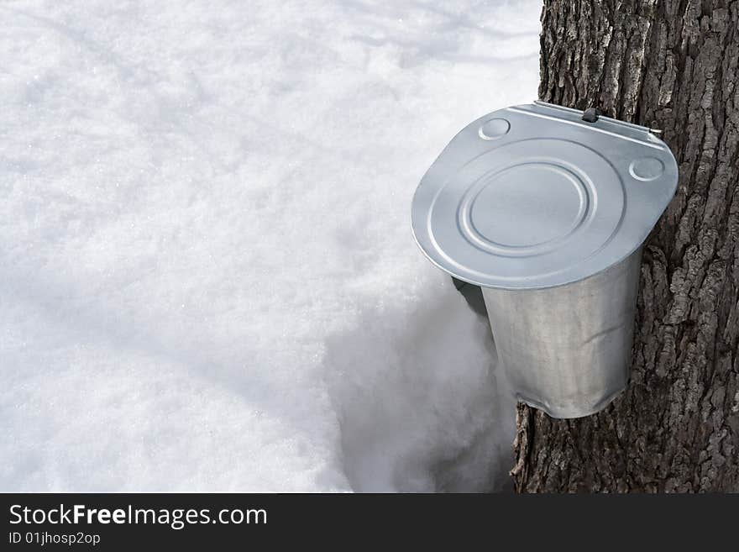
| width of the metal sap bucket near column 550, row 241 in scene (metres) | 0.246 |
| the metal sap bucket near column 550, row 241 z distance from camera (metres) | 1.269 |
